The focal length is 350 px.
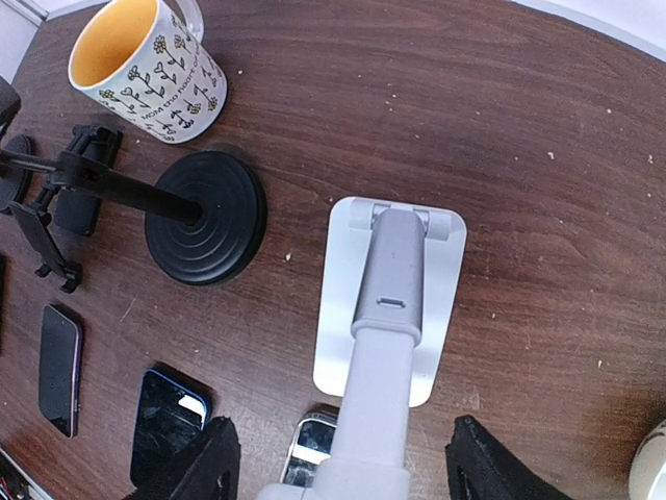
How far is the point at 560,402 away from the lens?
0.222m

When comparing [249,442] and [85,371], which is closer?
[249,442]

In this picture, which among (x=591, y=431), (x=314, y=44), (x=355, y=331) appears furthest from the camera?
(x=314, y=44)

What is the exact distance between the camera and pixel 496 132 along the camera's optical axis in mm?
251

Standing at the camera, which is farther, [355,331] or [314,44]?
[314,44]

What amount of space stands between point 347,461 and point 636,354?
28.9cm

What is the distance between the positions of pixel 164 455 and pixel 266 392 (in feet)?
0.422

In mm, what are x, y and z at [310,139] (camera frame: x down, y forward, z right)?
(-87, 274, -22)

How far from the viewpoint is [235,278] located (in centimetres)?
27.1

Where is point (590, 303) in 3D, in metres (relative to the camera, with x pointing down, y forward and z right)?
(0.044, 0.226, 0.198)

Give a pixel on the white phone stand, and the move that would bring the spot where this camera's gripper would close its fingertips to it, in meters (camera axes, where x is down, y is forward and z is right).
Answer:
[390,302], offset (-0.038, 0.015, 0.014)

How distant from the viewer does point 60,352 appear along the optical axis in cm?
28.6

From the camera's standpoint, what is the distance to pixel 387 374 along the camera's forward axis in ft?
0.297

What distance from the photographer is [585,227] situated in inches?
9.17

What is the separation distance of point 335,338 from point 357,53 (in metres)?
0.236

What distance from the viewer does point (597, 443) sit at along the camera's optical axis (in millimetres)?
210

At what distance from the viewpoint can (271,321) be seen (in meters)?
0.263

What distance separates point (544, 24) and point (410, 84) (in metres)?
0.163
